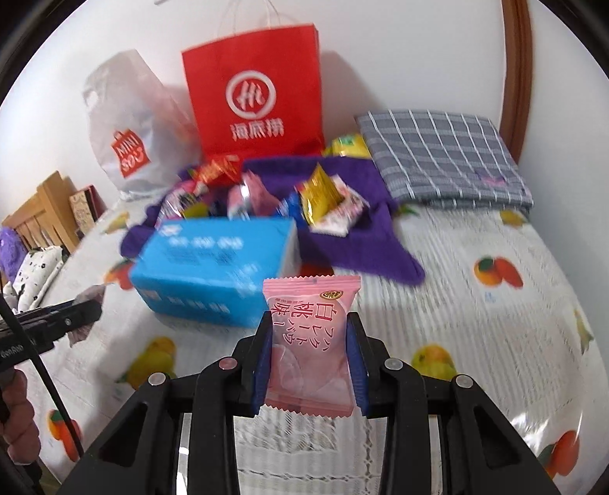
**How far apart, point to point, are the pink peach snack packet at (x=311, y=343) and pixel (x=193, y=324) in cm? Leave out the unit.**
15.4

**How far apart, point to point, are pixel (x=398, y=108) and pixel (x=164, y=397) in cm? Leave out the unit.**
57.3

**How far apart, point to point, are pixel (x=485, y=147) and pixel (x=414, y=212) in cm? Leave out the unit.**
28.2

